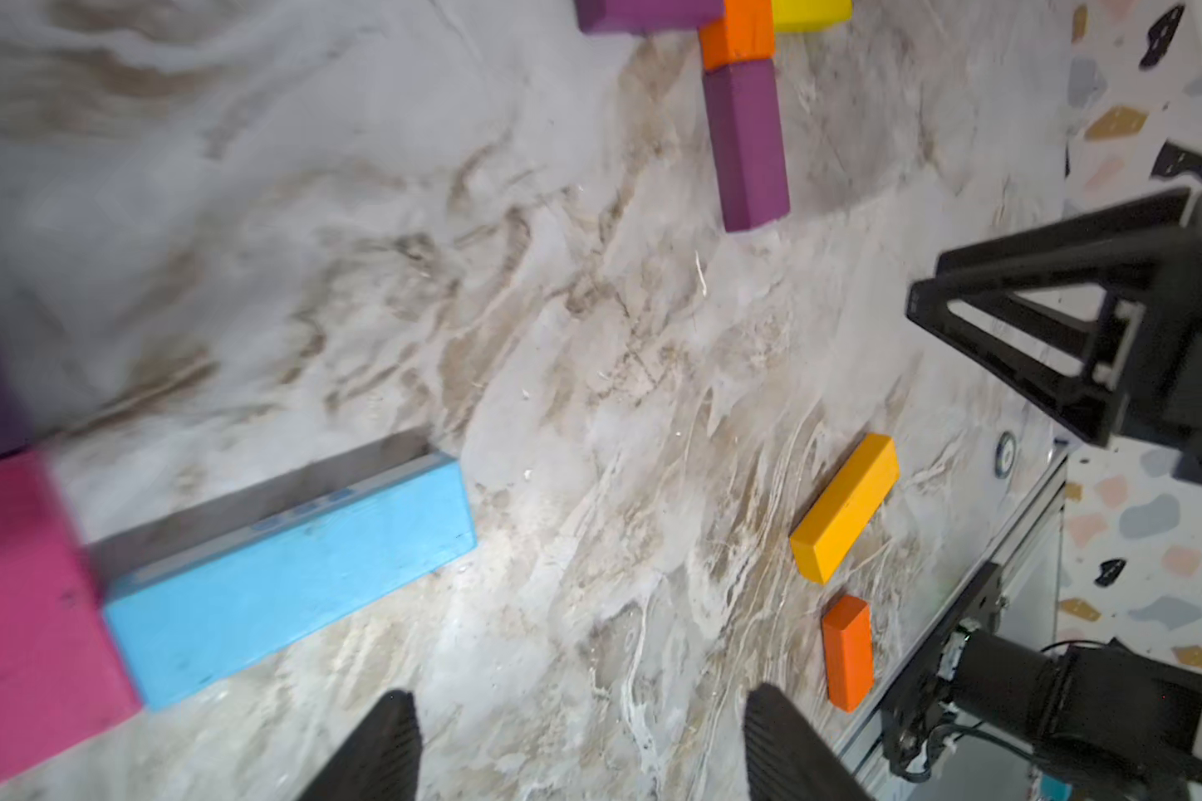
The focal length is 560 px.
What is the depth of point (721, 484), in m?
0.265
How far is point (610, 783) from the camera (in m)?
0.244
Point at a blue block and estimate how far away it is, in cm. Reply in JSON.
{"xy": [213, 608], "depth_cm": 13.4}
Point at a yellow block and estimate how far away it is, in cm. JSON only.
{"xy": [828, 531], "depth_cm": 30.0}
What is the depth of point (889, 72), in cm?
31.1
